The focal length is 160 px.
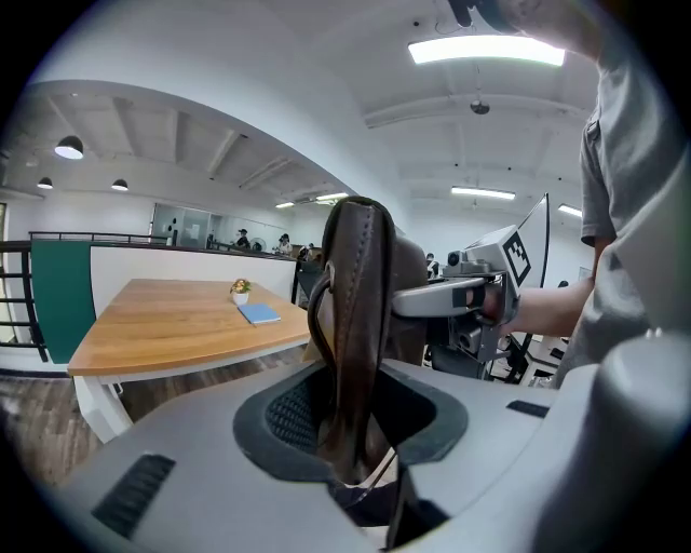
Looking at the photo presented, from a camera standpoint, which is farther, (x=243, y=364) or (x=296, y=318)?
(x=243, y=364)

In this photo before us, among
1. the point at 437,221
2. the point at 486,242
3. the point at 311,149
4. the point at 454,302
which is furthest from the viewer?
the point at 437,221

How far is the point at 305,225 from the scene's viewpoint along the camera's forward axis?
6.166 metres

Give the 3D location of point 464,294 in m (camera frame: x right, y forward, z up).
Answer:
(0.116, 0.138, -0.017)

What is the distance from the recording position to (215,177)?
4.455m

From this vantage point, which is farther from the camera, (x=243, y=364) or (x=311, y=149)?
(x=311, y=149)

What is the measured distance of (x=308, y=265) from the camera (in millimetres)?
1809

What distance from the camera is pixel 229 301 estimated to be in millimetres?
813

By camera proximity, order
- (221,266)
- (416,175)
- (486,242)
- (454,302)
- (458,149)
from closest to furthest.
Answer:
(454,302) < (486,242) < (221,266) < (458,149) < (416,175)

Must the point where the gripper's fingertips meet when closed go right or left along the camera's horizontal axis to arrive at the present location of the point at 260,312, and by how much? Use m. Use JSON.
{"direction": "left", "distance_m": 0.437}

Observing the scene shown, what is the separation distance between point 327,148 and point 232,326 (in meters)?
2.229

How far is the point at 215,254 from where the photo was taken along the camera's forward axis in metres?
1.103

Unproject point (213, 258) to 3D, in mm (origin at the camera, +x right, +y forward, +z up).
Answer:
(-1063, 1095, 145)

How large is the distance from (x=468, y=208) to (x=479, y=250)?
4.733 meters

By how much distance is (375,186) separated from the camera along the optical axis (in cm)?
276.8

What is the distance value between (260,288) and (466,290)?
1.380 meters

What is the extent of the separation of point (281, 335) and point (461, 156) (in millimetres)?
3805

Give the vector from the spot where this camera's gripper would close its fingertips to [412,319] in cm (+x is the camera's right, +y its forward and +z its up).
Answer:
(6.1, 4.7, 1.0)

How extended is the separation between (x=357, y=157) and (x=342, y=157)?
405 mm

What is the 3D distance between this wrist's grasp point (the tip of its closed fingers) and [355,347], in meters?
0.029

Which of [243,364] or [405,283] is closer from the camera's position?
[405,283]

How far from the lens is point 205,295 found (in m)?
0.793

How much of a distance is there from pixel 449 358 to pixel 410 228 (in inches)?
154.06

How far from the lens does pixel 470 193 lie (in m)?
2.446

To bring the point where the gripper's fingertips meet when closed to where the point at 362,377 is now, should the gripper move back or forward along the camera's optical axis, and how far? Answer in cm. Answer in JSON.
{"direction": "back", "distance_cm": 2.5}

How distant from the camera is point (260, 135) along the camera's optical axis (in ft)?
3.912

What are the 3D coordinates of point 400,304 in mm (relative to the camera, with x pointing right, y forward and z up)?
(51, 147, -26)
